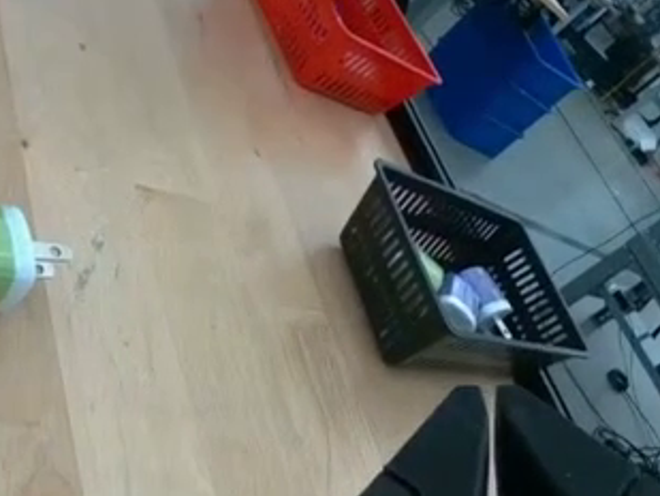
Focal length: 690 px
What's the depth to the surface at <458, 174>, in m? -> 2.830
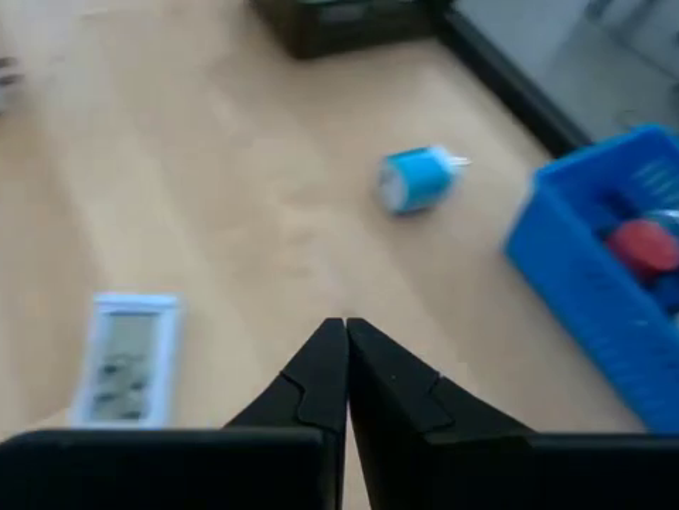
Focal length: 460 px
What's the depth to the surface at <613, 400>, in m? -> 0.249
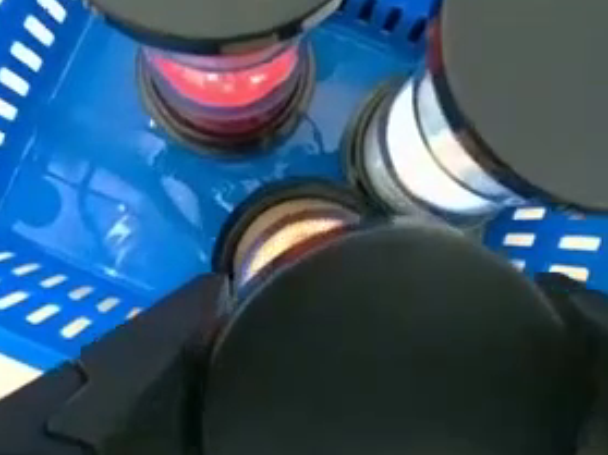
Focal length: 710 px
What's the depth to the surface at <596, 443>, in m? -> 0.089
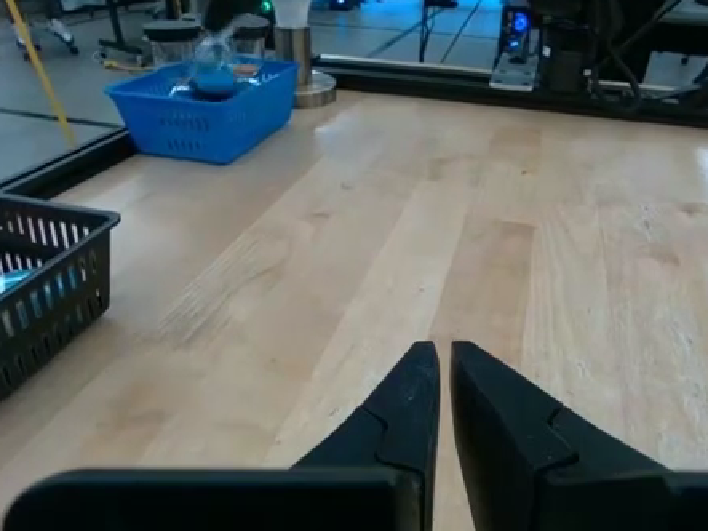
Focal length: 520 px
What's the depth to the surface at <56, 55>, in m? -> 4.036
